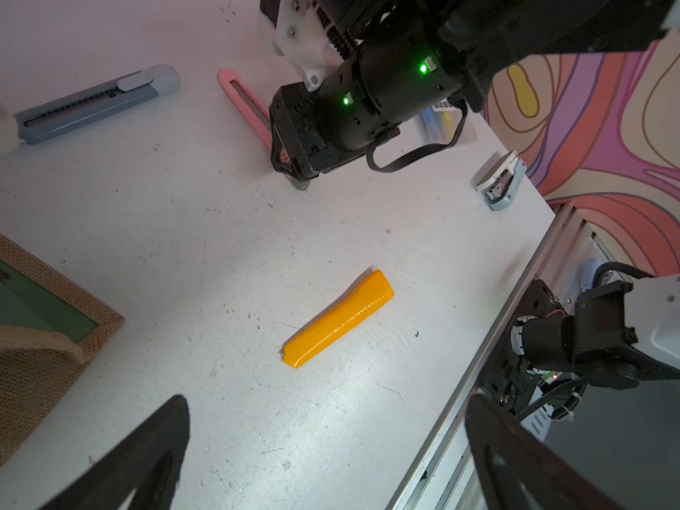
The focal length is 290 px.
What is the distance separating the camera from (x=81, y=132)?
0.814 ft

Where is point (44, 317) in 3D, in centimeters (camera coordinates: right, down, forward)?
(-22.2, 4.4, 20.3)

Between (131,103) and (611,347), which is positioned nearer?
(131,103)

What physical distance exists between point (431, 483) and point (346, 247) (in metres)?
0.250

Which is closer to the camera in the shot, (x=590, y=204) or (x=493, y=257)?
(x=493, y=257)

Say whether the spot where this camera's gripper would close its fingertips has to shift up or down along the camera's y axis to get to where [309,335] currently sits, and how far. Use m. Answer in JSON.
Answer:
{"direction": "down", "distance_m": 0.026}

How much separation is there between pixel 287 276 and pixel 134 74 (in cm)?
24.0

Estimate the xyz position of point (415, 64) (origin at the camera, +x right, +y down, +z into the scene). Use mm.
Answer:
(42, -100, 161)

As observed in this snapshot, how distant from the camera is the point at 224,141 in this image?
303mm

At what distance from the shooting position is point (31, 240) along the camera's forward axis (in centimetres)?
21.6

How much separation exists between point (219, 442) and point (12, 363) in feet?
0.501

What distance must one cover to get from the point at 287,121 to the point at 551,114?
0.500 meters

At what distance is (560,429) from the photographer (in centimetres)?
39.5

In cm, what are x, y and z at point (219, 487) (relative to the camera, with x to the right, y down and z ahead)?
(-10.0, 17.8, 23.1)

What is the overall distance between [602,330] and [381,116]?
30.2cm

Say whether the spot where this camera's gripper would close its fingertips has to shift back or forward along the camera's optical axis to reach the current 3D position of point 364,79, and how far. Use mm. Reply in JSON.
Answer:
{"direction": "forward", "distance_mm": 85}

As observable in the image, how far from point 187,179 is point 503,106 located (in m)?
0.554

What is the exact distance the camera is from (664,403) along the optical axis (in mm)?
505

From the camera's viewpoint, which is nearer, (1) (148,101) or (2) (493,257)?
(1) (148,101)

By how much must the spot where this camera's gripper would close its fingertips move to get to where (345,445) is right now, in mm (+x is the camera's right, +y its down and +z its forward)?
(9, 124, 184)

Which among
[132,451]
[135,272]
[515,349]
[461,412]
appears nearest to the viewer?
[132,451]

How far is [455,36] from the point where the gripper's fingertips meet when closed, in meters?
0.172

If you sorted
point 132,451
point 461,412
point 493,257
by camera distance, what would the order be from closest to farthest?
point 132,451 → point 461,412 → point 493,257

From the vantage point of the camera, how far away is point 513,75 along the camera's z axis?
50.2 centimetres

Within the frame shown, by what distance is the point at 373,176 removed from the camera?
377 mm

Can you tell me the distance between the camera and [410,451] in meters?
0.306

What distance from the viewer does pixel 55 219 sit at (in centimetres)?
22.5
